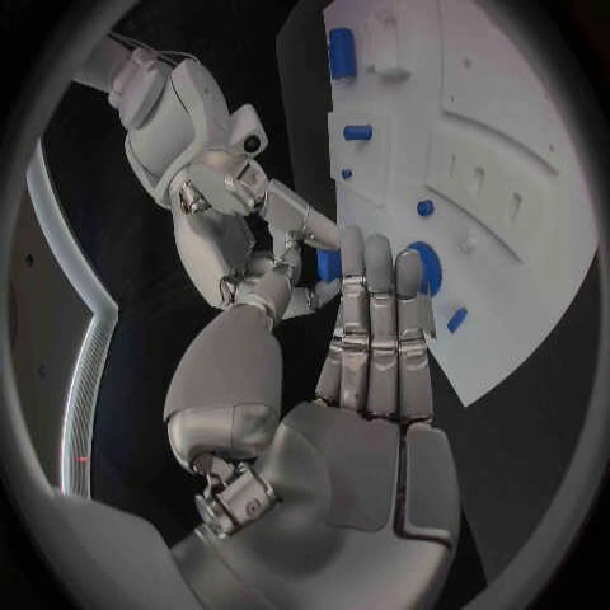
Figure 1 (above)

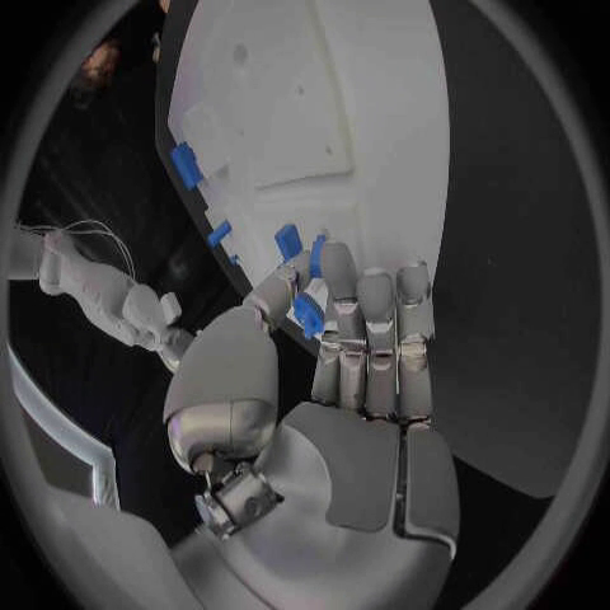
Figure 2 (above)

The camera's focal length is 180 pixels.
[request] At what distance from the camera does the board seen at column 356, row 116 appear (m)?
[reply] 0.068
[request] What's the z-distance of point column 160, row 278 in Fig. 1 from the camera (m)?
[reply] 1.185
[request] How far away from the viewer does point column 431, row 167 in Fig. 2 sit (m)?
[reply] 0.062
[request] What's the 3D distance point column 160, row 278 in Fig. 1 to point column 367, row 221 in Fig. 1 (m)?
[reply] 1.663
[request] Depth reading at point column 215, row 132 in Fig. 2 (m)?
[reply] 0.134
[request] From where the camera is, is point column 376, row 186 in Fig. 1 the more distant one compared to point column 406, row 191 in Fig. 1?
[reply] Yes.
